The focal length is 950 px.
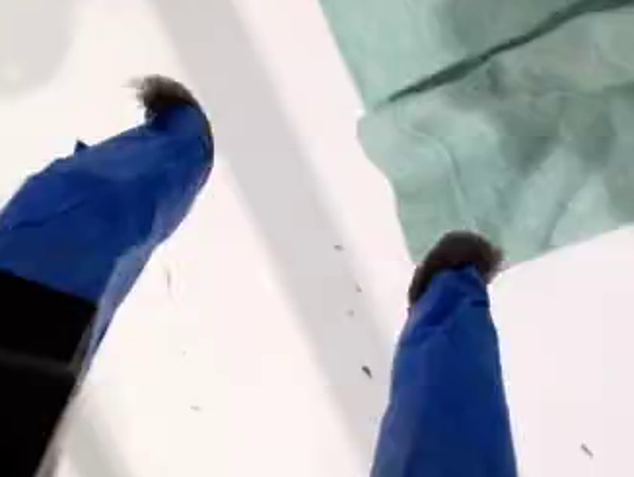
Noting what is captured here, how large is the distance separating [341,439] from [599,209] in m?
0.127

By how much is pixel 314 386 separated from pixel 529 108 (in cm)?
12.4

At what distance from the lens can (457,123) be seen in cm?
23.7

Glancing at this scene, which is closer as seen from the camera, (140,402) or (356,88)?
(356,88)

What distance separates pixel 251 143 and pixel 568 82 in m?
0.099

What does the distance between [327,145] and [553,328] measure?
3.11 inches

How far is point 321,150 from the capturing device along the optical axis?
267mm

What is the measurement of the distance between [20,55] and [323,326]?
0.427 feet

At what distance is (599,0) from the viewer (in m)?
0.205

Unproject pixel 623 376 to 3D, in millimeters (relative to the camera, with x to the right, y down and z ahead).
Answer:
(78, 35, 236)

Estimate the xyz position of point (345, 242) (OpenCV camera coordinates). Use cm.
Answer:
(0.8, 0.1, 27.5)

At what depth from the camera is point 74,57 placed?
307 millimetres

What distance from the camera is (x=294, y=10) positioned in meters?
0.252

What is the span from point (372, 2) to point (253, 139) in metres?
0.058

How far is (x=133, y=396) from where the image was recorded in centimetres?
36.5

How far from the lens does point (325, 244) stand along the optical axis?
280 mm

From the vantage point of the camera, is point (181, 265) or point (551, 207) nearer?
point (551, 207)

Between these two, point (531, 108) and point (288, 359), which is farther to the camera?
point (288, 359)

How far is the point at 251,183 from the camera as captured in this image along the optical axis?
287 mm

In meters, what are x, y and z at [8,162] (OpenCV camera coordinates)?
(-0.106, -0.025, 0.349)

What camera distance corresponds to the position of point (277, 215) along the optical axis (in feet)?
0.940
